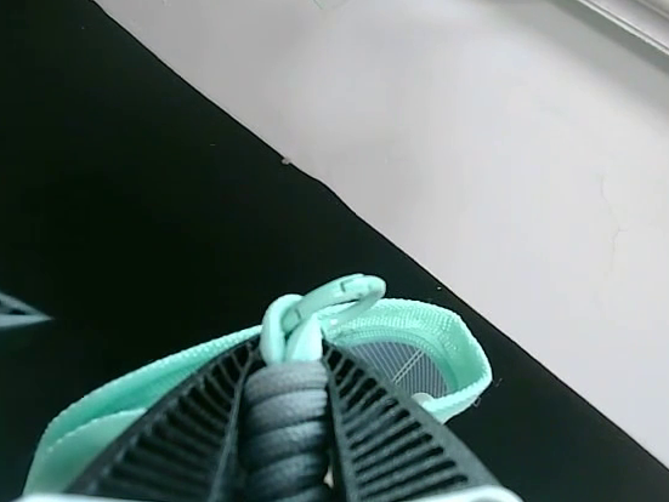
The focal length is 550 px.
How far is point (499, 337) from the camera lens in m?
0.49

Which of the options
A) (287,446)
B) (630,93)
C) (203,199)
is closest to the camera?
(287,446)

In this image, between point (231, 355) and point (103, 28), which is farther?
point (103, 28)

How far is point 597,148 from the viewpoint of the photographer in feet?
1.25

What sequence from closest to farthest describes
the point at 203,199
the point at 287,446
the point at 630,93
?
the point at 287,446 → the point at 630,93 → the point at 203,199

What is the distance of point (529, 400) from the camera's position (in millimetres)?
454

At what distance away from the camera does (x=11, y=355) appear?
0.35 metres

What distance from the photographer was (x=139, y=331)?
389mm

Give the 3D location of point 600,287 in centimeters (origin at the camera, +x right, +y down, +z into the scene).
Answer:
(21.0, 2.9, 43.4)

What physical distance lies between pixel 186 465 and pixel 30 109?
49.9 cm

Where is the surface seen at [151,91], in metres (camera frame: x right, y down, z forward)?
(-0.186, -0.162, 0.559)

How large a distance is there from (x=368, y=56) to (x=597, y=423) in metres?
0.36

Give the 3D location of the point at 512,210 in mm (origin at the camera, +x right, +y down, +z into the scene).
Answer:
(143, -33, 441)

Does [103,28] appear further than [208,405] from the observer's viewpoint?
Yes

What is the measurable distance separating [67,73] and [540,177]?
451 millimetres

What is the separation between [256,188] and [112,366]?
0.22 metres

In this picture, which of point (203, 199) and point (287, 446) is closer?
point (287, 446)

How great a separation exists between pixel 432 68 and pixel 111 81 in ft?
1.07

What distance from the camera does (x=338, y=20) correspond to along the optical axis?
0.43m

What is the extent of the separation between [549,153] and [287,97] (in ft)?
0.78

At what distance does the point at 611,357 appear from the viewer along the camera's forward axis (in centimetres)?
45.6

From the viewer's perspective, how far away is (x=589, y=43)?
0.35 meters

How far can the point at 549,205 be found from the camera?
0.42 meters
